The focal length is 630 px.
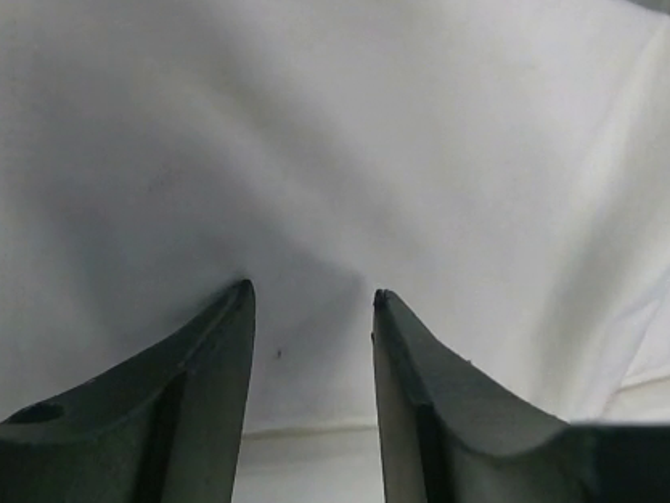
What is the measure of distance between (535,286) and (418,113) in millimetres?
80

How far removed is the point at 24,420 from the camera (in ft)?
0.23

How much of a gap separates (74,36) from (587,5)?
123mm

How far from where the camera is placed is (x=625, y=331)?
0.22m

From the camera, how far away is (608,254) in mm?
204

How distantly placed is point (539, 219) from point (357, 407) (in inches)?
3.01

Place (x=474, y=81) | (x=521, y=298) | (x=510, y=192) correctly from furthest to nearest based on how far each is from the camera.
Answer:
(x=521, y=298) > (x=510, y=192) > (x=474, y=81)

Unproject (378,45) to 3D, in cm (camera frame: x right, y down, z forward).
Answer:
(1.0, -4.5, 13.6)

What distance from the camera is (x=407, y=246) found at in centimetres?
16.6

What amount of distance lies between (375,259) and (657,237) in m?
0.11

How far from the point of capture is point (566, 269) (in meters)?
0.20

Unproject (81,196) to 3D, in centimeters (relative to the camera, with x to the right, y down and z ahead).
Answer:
(-5.0, -1.1, 12.4)

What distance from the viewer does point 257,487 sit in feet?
0.60

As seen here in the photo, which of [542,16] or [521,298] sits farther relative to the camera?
[521,298]

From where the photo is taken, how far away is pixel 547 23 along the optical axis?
154 millimetres

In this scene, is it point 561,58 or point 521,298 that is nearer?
point 561,58

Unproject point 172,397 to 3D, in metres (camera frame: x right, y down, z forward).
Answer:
(-0.021, 0.019, 0.084)

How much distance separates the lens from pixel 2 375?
0.434ft

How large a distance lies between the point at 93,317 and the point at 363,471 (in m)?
0.10

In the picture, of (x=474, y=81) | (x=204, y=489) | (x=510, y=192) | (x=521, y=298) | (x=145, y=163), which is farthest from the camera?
(x=521, y=298)

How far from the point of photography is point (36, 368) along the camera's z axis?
0.14 meters

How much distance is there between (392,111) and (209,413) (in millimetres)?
79

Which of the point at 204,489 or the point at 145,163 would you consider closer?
the point at 204,489
